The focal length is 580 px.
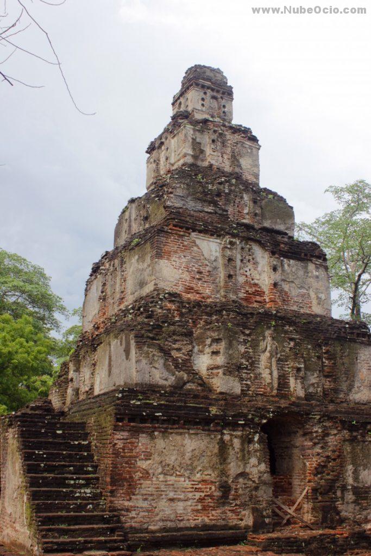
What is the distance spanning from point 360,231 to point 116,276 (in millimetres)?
12005

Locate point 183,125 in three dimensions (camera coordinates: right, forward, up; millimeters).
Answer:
(-60, 16109, 4238)

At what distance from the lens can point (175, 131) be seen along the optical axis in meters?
16.4

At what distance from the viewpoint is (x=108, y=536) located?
9.43 meters

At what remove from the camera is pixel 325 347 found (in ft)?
45.6

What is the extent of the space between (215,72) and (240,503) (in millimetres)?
12425

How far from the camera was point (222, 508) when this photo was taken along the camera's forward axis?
10.9 metres

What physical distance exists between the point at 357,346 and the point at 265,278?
281 cm

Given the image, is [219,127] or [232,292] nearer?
[232,292]

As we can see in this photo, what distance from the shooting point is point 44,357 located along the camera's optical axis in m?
20.9

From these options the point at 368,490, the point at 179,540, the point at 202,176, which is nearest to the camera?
the point at 179,540

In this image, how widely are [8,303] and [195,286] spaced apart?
16.2 meters

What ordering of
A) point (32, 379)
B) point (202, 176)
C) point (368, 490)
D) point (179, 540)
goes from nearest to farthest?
point (179, 540) → point (368, 490) → point (202, 176) → point (32, 379)

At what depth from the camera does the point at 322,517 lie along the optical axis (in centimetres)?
1170

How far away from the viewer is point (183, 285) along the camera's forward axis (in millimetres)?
13406

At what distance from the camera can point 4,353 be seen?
62.1ft

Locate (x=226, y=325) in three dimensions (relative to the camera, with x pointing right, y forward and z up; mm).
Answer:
(898, 12594, -1033)

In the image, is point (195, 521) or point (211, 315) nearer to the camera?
point (195, 521)

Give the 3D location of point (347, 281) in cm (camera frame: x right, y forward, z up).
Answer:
(667, 2386, -15)

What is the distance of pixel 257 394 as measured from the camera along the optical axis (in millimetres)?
12555

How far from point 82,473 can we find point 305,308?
706cm

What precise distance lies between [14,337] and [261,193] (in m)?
10.3

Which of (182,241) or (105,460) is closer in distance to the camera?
(105,460)
